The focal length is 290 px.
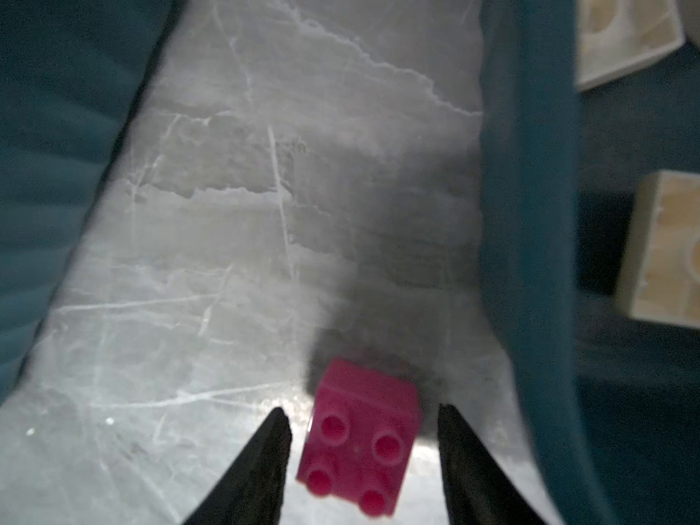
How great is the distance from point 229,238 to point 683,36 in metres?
0.153

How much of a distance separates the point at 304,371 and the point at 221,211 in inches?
2.48

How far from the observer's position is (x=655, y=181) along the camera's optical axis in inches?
2.62

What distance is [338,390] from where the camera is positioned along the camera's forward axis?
0.089 metres

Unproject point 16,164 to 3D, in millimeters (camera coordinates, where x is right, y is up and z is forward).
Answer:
(-89, 25, 81)

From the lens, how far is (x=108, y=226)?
116 millimetres

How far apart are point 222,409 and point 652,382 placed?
0.481ft

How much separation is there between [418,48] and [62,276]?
0.156m

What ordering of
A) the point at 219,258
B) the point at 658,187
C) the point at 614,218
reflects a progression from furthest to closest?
the point at 219,258
the point at 614,218
the point at 658,187

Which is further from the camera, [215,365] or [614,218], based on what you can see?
[215,365]

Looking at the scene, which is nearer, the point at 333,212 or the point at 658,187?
the point at 658,187

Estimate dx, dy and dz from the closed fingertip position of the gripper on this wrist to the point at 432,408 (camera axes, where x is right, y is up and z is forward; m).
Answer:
(0.027, 0.000, 0.008)

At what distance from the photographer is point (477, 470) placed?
0.067 meters

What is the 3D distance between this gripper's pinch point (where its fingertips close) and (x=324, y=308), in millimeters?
36

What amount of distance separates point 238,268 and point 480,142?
0.093m

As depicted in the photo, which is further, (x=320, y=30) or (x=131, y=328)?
(x=131, y=328)

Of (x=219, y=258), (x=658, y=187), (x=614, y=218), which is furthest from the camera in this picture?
(x=219, y=258)

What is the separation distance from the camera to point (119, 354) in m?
0.121

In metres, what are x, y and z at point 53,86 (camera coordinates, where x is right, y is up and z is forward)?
(-0.078, 0.044, 0.079)

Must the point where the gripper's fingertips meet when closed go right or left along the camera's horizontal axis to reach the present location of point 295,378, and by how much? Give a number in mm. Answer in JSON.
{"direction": "left", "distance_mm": 22}

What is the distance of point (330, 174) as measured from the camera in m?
0.101

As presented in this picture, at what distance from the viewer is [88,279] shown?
120 mm

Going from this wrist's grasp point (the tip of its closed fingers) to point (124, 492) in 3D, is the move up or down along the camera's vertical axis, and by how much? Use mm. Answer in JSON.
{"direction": "down", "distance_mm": 41}

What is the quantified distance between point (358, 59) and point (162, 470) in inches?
6.48

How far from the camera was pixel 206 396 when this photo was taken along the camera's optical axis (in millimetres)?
117

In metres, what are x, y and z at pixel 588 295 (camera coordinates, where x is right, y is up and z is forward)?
(0.074, -0.009, 0.090)

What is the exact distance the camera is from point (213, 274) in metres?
0.112
